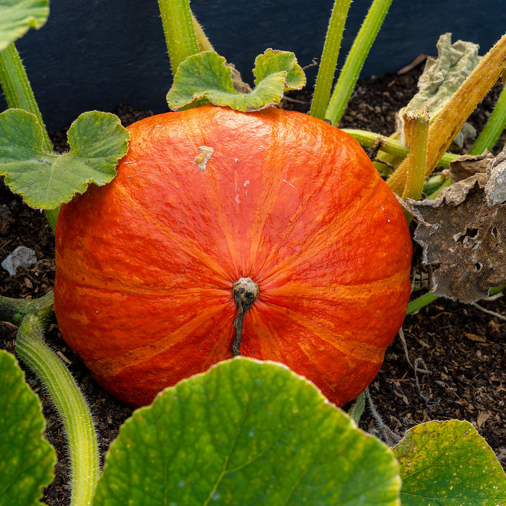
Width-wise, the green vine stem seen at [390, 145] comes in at 1.3 centimetres.
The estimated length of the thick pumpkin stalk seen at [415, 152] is 8.8 centimetres.
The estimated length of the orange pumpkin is 25.7 centimetres.
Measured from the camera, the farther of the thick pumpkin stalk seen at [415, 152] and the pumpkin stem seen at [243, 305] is the thick pumpkin stalk.
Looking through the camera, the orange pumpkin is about 59.6 centimetres away.
